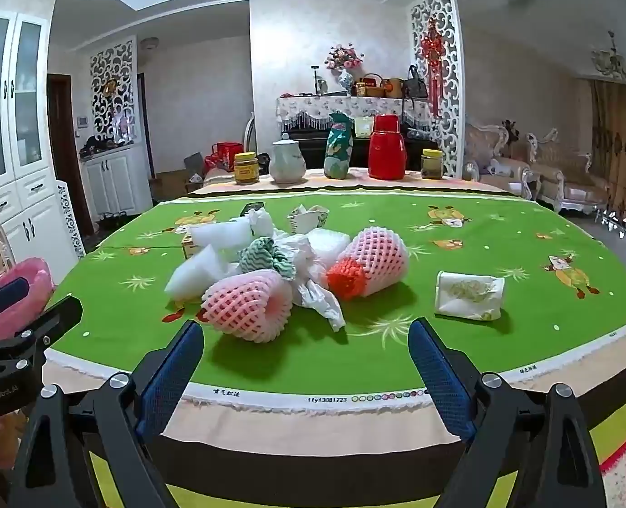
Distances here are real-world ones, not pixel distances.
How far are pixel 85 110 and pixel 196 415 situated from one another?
4.068m

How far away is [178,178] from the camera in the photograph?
3850 mm

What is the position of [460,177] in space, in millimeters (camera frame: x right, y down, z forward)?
(1366, -699, 2262)

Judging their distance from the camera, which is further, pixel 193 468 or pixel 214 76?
pixel 214 76

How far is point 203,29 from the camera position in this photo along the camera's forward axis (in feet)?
8.582

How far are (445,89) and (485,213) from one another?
2210 millimetres

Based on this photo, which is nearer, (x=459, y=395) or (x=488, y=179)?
(x=459, y=395)

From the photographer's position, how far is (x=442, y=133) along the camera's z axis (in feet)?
7.716

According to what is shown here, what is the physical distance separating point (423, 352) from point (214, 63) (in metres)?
4.409

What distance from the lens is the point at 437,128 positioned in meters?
2.407

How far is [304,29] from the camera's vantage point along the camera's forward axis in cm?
224.5

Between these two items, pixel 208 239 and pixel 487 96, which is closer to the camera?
pixel 208 239

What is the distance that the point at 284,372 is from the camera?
245 mm

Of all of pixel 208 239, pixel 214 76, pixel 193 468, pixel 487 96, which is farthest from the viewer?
pixel 214 76

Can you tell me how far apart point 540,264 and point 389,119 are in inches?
27.84

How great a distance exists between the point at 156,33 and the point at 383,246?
4.031 metres

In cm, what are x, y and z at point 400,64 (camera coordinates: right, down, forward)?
(98.8, -210.6, 248.1)

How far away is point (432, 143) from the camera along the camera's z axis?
8.125 feet

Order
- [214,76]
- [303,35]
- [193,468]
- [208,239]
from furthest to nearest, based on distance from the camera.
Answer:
[214,76] → [303,35] → [208,239] → [193,468]

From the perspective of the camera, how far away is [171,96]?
131.06 inches

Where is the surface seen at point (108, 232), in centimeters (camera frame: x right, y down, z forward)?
(-246.5, -25.6, 271.1)

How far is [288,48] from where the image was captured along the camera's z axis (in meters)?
2.334

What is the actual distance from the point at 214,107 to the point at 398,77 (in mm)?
2577
